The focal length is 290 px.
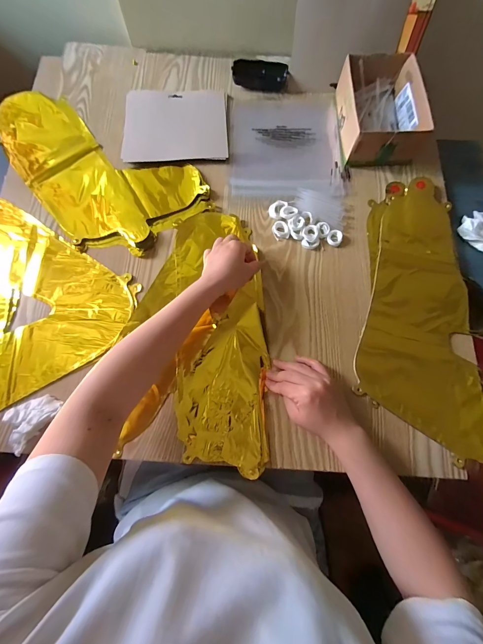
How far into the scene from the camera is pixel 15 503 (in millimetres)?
231

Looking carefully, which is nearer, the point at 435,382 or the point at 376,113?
the point at 435,382

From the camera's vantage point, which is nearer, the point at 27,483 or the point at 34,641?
the point at 34,641

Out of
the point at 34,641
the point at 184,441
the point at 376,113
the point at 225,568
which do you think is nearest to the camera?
the point at 34,641

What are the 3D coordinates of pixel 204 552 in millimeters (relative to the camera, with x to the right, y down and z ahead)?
(-31, 191, 241)

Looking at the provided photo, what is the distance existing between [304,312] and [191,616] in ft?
1.204

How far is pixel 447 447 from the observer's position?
413mm

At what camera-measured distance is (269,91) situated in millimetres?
608

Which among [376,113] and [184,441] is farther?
[376,113]

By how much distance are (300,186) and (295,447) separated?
442 millimetres

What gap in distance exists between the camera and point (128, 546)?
233 millimetres

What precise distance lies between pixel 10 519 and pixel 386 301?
0.510 meters

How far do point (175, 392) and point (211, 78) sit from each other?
64.2 centimetres

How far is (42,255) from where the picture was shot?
495mm

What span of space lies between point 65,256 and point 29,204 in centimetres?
14.1

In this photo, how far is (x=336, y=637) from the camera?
210 mm

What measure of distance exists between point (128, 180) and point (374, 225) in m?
0.451

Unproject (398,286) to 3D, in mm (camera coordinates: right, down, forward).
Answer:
(254, -58, 468)

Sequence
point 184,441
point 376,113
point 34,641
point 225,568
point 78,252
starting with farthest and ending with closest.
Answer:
point 376,113 > point 78,252 > point 184,441 > point 225,568 > point 34,641

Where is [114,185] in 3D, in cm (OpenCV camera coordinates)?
(-23.2, -24.8, 52.9)

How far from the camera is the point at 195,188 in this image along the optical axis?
1.710 ft

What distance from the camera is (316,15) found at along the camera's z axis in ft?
1.754

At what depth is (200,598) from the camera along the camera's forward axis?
0.209 m
